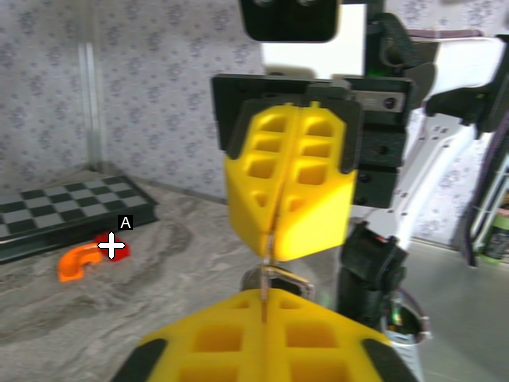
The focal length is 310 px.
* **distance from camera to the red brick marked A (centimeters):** 54.9
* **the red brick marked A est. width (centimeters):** 3.7
